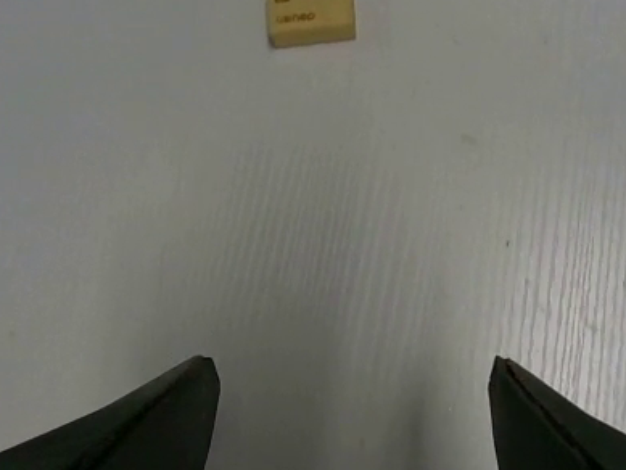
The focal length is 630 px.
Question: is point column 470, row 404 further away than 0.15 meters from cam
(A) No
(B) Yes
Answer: (B)

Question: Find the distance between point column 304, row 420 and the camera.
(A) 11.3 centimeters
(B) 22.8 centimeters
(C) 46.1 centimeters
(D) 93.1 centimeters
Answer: (B)

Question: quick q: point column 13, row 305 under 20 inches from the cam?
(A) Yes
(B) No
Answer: (A)

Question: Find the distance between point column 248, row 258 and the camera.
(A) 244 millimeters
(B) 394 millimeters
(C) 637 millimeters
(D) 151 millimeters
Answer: (A)

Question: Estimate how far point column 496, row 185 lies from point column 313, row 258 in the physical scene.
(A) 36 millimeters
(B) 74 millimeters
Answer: (B)

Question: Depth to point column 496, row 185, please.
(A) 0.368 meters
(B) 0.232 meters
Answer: (B)

